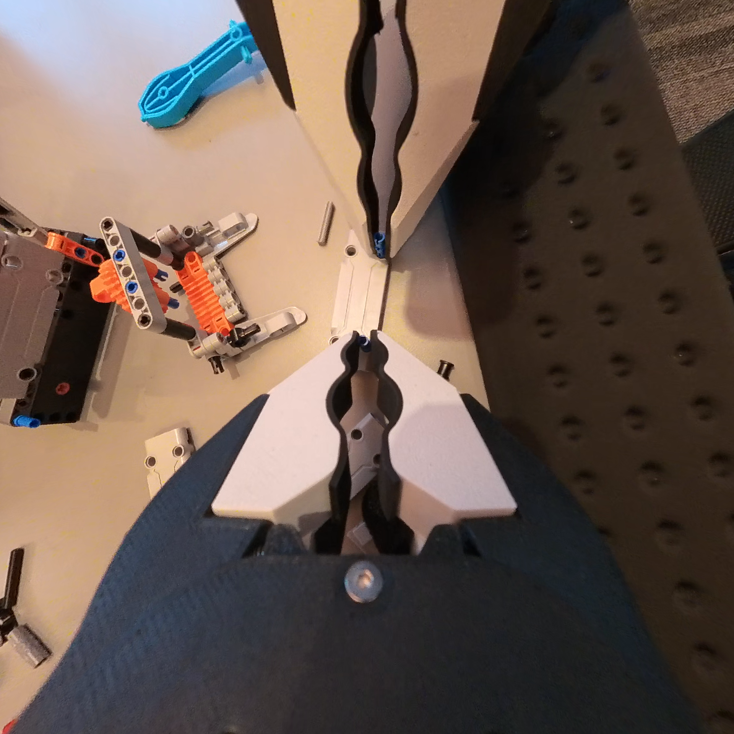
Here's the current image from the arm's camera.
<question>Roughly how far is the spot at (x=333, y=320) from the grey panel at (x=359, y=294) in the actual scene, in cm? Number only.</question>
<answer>2</answer>
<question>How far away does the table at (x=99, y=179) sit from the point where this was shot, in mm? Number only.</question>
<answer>196</answer>
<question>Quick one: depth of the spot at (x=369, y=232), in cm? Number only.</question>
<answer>14</answer>
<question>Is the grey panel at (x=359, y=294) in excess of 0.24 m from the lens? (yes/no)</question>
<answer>No</answer>
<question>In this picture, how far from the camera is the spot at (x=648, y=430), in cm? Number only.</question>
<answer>12</answer>
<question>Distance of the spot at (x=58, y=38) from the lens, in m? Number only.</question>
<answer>0.21</answer>
